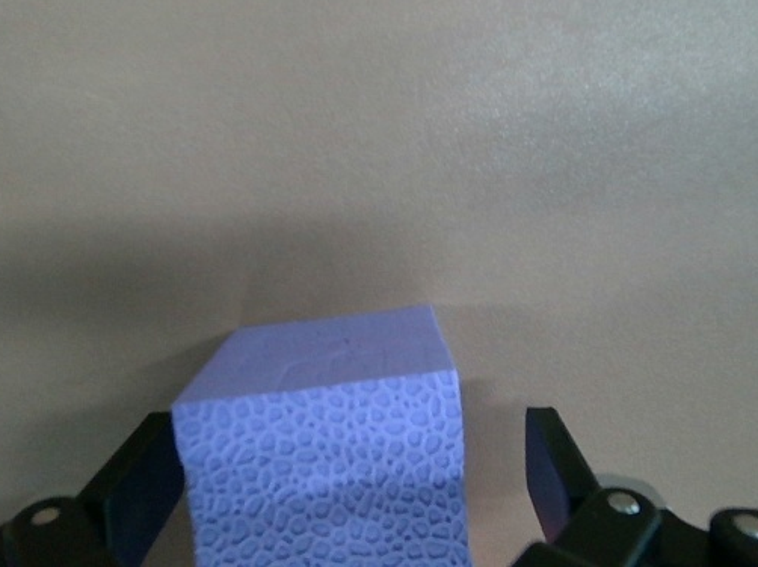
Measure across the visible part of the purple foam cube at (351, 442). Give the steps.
Actual size: about 5.8 cm
Opposite edges: (180, 455), (462, 435)
Apparent size = sqrt((462 - 180)^2 + (455 - 435)^2) = 283 px
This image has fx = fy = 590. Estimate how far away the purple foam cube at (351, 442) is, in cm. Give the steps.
Depth = focal length * actual size / apparent size = 590 * 5.8 / 283 = 12.1 cm
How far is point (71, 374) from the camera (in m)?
0.177
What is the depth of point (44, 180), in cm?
17.4
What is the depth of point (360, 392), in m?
0.120
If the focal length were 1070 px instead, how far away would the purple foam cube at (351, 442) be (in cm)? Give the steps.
Depth = focal length * actual size / apparent size = 1070 * 5.8 / 283 = 21.9 cm
